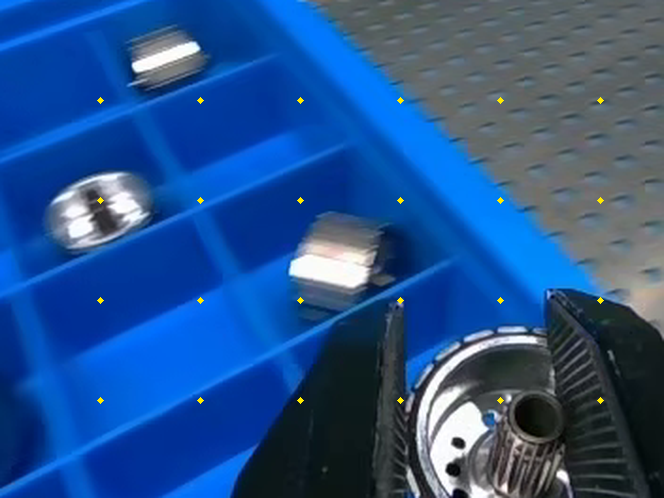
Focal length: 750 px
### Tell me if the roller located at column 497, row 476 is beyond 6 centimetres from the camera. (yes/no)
Yes

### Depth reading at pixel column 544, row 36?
Roughly 35.2 centimetres

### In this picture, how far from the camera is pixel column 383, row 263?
Roughly 21.1 centimetres

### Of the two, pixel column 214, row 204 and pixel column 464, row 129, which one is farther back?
Pixel column 464, row 129

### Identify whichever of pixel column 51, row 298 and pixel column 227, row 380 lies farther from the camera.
Pixel column 51, row 298

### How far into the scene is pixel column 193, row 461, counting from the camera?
Roughly 19.6 centimetres

